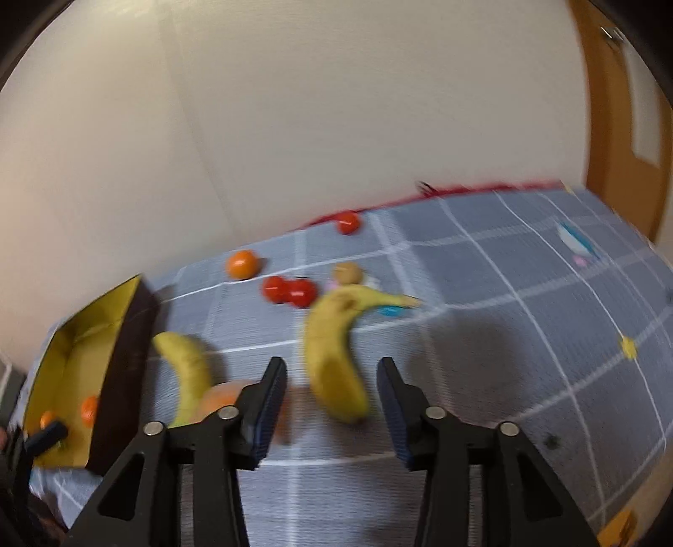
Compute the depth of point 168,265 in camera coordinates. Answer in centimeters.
42.3 cm.

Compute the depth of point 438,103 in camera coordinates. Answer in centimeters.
27.8 cm.

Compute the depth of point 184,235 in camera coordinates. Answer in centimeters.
38.9 cm.

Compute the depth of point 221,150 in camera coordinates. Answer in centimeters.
30.8 cm.

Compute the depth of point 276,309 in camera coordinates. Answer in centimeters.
25.7 cm.

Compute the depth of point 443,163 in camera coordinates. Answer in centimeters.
34.3 cm.

